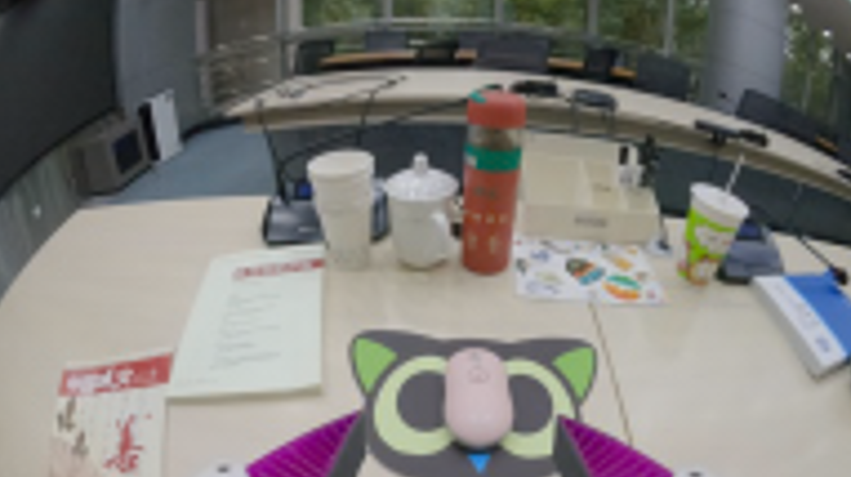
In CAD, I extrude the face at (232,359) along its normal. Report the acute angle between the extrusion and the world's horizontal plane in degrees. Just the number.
89
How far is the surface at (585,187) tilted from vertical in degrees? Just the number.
58
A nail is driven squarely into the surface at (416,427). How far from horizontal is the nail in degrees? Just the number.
90
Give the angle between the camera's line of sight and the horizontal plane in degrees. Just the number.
32
